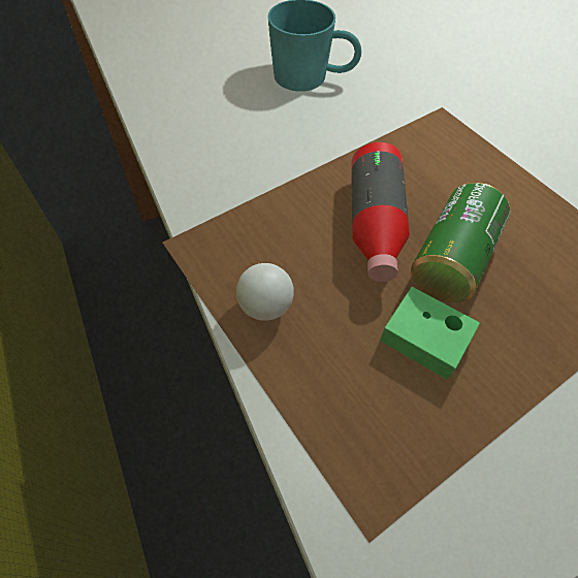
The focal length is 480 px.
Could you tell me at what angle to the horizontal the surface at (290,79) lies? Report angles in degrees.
84
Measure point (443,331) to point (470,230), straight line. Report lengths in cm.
10.5
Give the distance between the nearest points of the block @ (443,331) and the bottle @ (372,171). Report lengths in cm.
1.8
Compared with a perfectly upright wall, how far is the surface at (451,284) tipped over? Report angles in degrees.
0
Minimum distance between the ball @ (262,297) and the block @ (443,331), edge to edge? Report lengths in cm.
9.3
